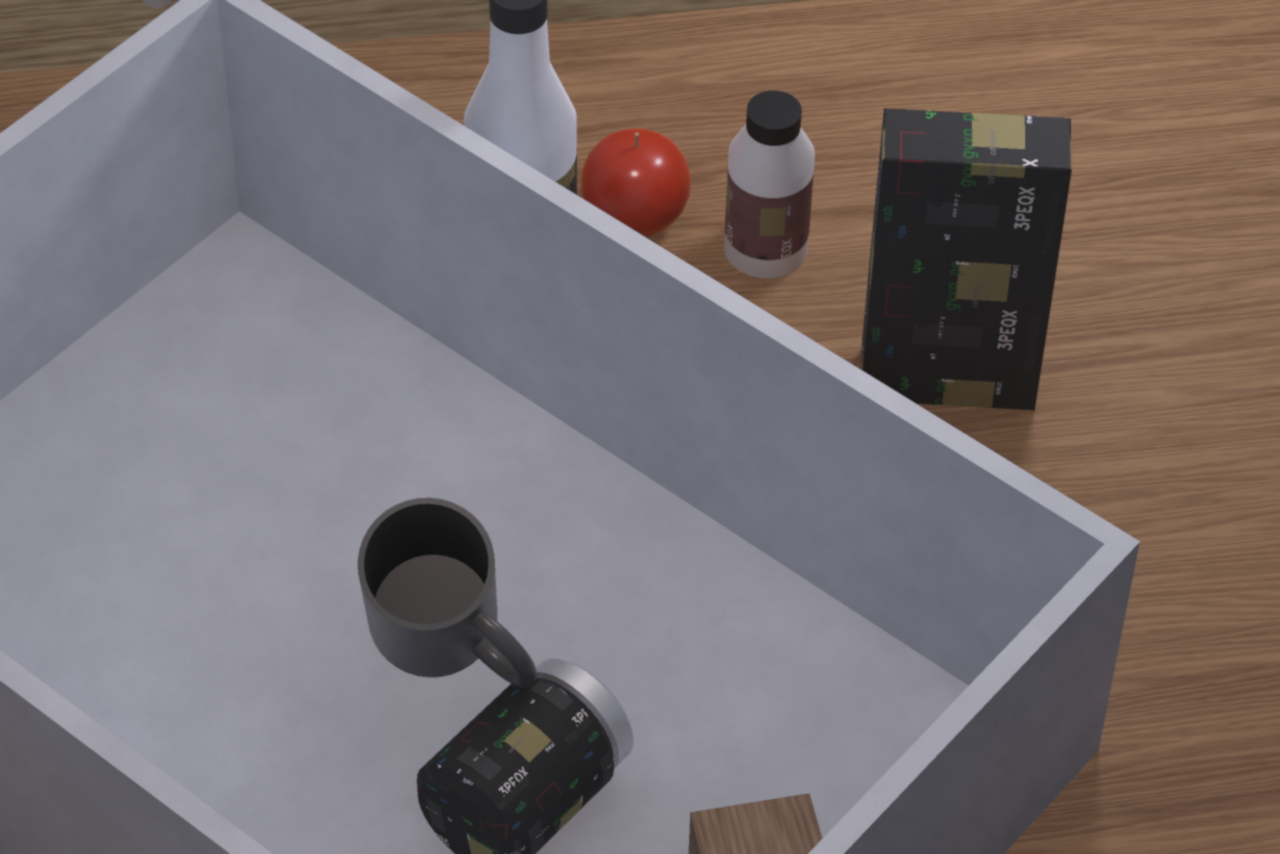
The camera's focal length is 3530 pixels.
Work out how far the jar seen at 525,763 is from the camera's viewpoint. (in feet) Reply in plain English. Estimated at 6ft.
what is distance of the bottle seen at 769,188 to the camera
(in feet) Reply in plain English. Close to 6ft.
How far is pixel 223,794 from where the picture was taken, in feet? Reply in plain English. I'd estimate 6ft.
